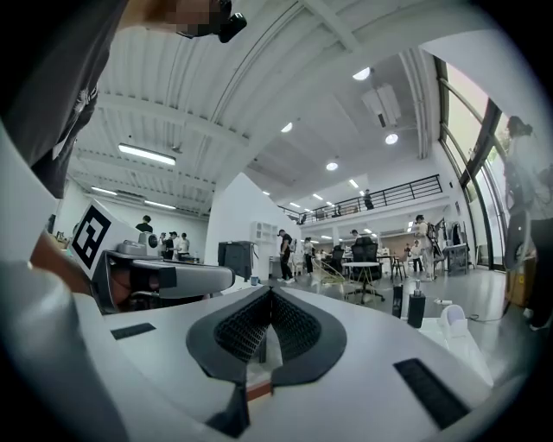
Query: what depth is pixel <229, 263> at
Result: 273.1 centimeters
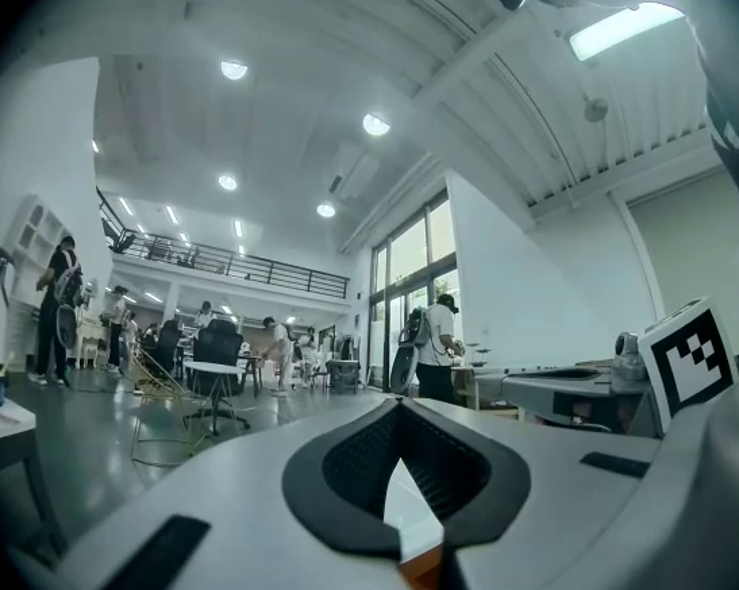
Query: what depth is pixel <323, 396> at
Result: 395.3 centimeters
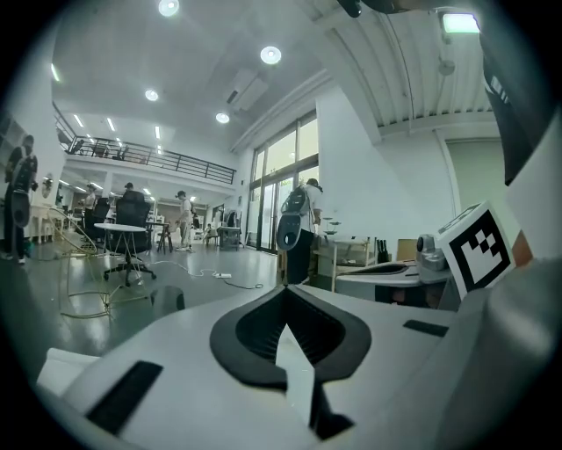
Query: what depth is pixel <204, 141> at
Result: 482.4 centimeters
